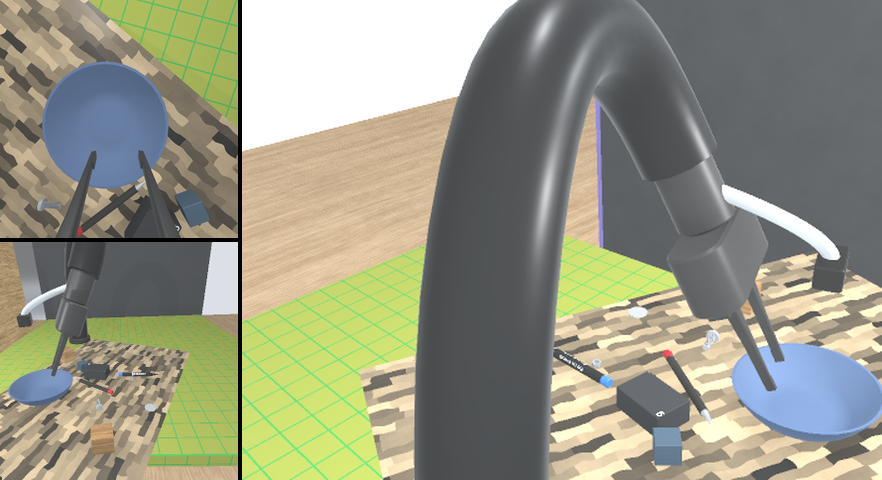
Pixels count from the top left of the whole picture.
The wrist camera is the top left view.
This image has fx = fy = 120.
Measured point to point, the bolt at 48,205 and the block at 192,208 are 19.3 cm apart.
The pen at 110,208 lies at roughly 16.4 cm from the camera.
From where the picture was taken, point 211,196 is about 16.5 cm away.
The block at 192,208 and the bolt at 48,205 differ in depth, and the closer of them is the block.
